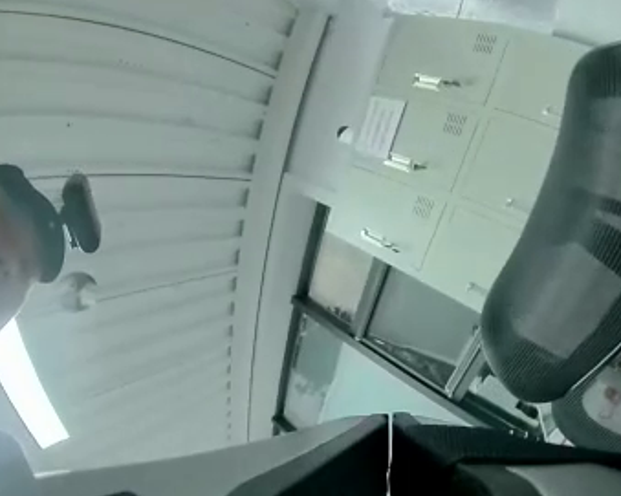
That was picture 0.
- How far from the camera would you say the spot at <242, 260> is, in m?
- 2.25 m.
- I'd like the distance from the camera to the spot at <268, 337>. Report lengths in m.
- The camera is 2.44 m from the spot at <268, 337>.
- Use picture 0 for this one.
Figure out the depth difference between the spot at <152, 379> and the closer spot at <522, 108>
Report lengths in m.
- Depth difference is 1.42 m.
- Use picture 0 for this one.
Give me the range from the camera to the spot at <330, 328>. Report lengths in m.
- It's about 2.14 m away.
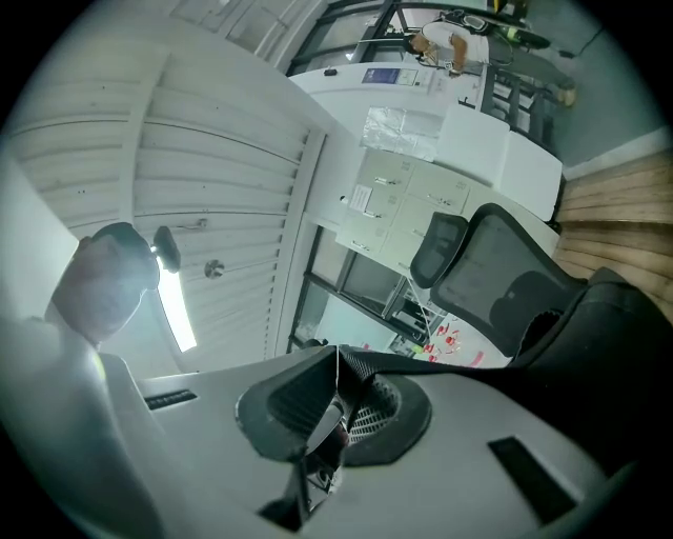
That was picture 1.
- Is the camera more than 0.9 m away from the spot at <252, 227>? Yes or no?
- Yes.
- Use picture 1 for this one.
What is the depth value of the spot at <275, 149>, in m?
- Maybe 1.53 m.
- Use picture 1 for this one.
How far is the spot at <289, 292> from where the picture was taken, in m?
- I'd say 2.65 m.
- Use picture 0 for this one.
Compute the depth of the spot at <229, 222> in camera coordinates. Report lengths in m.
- It's about 2.09 m away.
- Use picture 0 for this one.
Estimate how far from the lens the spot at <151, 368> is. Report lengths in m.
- 2.00 m.
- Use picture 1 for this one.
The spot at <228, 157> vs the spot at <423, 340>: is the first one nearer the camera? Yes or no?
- Yes.
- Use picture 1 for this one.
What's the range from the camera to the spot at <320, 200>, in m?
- Depth: 2.02 m.
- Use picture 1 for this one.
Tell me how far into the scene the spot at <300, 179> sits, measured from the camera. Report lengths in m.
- The spot at <300, 179> sits about 1.98 m away.
